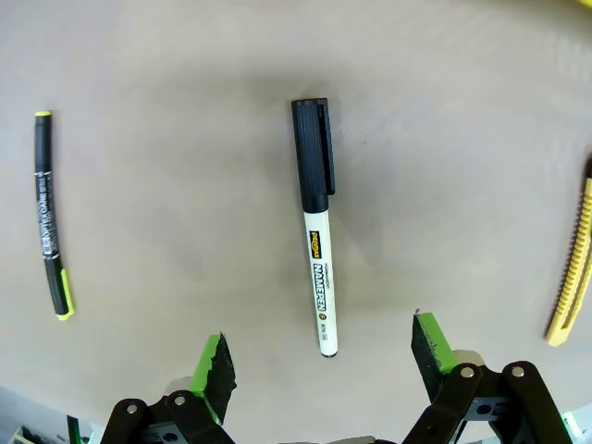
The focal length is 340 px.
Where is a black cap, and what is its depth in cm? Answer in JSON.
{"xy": [309, 111], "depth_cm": 13.5}
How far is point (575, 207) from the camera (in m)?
0.155
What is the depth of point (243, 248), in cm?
16.7
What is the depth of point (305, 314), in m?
0.181
